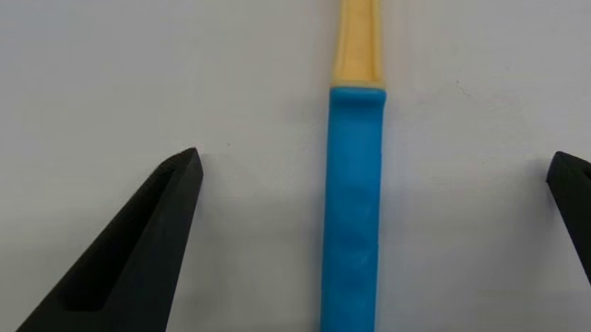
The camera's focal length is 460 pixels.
What is the distance between the camera and the white table seen at column 28, row 33? Reply in plain English.
Answer:
Depth: 14.2cm.
Say which is more distant from the camera: the spot at pixel column 545, row 128 or the spot at pixel column 138, row 200. Reply in plain English.
Answer:
The spot at pixel column 545, row 128, I'd say.
Measure how far the spot at pixel column 127, row 151 and the white table seen at column 28, row 33 are from each other. Reply in plain English.
Answer:
Roughly 4.5cm.
From this vantage point, how far off is the spot at pixel column 127, row 151? Reply in plain English.
Answer:
About 13.6cm from the camera.
The spot at pixel column 517, row 167 — depth? Reply in plain English.
Answer:
Approximately 12.6cm.
From where this photo was taken, how far away is the spot at pixel column 265, row 149? Reply in plain English.
Answer:
Depth: 13.2cm.
Compute the depth of the spot at pixel column 387, row 161 in camera coordinates. Reply in plain English.
Answer:
The depth is 12.9cm.
